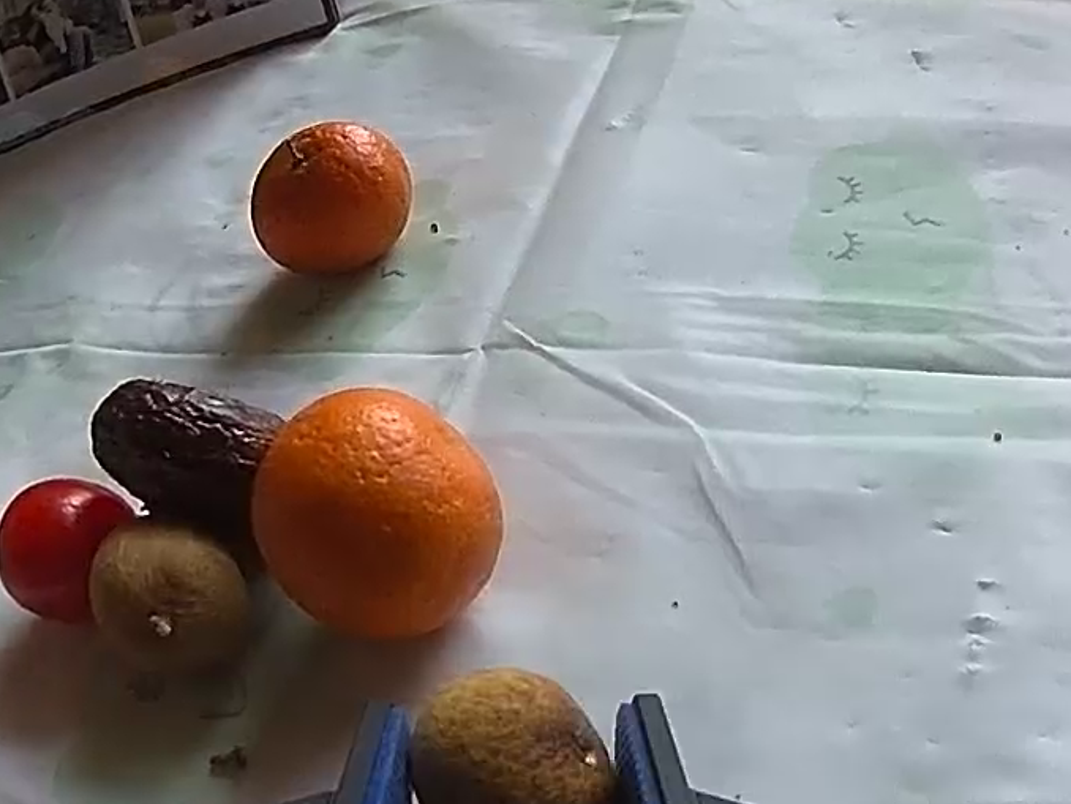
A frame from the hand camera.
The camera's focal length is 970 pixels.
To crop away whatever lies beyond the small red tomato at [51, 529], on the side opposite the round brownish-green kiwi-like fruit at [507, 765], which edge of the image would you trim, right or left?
Left
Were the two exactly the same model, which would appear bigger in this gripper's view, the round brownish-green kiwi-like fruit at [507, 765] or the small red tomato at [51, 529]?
The round brownish-green kiwi-like fruit
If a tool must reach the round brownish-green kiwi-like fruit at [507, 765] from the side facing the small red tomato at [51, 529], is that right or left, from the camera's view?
Left
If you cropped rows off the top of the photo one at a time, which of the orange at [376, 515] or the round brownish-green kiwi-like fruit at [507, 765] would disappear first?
The orange
